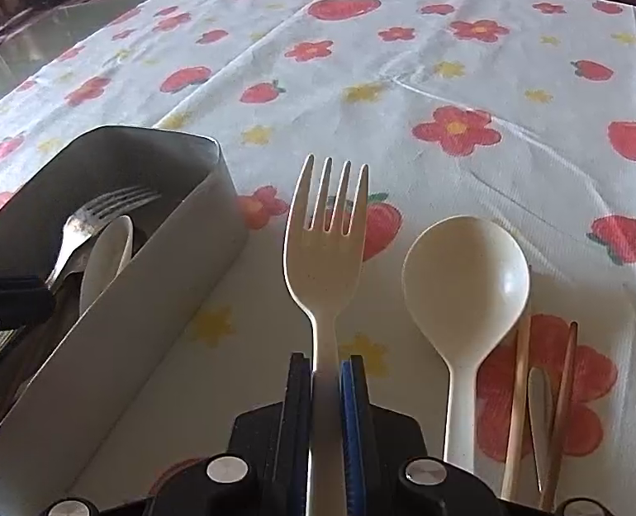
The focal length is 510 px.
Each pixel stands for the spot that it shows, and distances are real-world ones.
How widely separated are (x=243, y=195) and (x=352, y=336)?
126 millimetres

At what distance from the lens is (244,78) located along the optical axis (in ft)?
1.371

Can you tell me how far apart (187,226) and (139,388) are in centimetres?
7.8

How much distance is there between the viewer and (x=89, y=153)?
29.3 cm

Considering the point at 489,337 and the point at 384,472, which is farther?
the point at 489,337

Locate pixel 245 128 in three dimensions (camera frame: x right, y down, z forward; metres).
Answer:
(-0.053, -0.094, 0.359)

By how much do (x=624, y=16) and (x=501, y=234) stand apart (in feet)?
1.282

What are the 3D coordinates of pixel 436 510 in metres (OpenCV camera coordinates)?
(0.019, 0.040, 0.072)

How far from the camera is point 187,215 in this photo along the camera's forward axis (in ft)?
0.726

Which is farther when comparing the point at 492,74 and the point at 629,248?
the point at 492,74

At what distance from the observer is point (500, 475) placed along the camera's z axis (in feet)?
0.549

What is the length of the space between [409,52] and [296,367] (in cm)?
35.9

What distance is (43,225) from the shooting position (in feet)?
0.914

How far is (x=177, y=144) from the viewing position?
27.0cm

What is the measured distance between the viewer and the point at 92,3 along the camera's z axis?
2.685 feet

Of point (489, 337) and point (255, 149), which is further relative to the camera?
point (255, 149)

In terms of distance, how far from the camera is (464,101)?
13.20 inches

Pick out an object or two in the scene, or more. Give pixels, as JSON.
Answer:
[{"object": "cream plastic fork", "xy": [324, 267]}]
